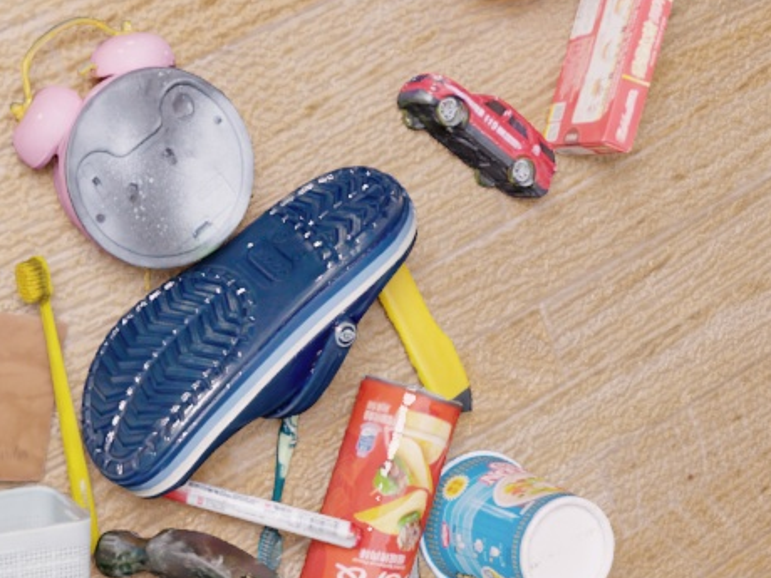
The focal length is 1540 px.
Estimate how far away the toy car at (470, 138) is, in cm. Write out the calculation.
Opposite edges: (411, 78), (550, 187)
Actual size across the view ≈ 11.6 cm
Apparent size = √((550 − 411)² + (187 − 78)²) = 177 px
Depth = focal length × actual size / apparent size = 1540 × 11.6 / 177 = 100.9 cm
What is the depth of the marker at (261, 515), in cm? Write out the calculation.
Opposite edges: (174, 489), (358, 539)
Actual size across the view ≈ 11.7 cm
Apparent size = √((358 − 174)² + (539 − 489)²) = 191 px
Depth = focal length × actual size / apparent size = 1540 × 11.7 / 191 = 94.3 cm
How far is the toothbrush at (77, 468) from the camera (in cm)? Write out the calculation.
Opposite edges: (34, 256), (92, 548)
Actual size across the view ≈ 17.6 cm
Apparent size = √((92 − 34)² + (548 − 256)²) = 298 px
Depth = focal length × actual size / apparent size = 1540 × 17.6 / 298 = 91.0 cm
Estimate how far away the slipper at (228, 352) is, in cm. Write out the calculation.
Opposite edges: (84, 447), (414, 212)
Actual size across the view ≈ 24.7 cm
Apparent size = √((414 − 84)² + (447 − 212)²) = 405 px
Depth = focal length × actual size / apparent size = 1540 × 24.7 / 405 = 93.9 cm
